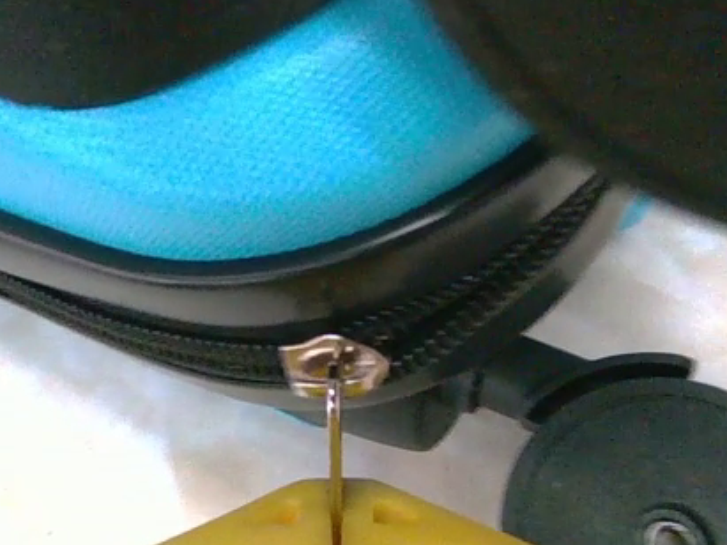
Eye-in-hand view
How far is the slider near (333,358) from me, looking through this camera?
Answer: 3.4 inches.
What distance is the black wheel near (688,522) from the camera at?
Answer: 4.6 inches.
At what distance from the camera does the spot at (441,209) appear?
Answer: 2.9 inches.
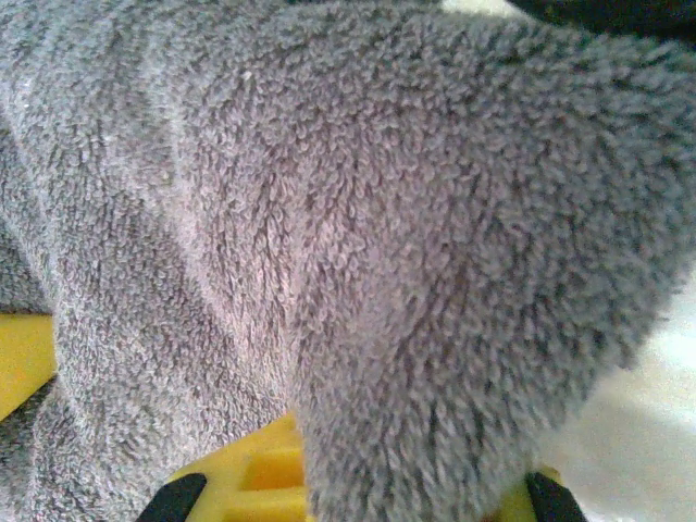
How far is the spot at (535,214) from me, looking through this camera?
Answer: 2.5 inches.
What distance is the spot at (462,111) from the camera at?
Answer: 2.8 inches.
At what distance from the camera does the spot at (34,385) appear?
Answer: 5.3 inches.
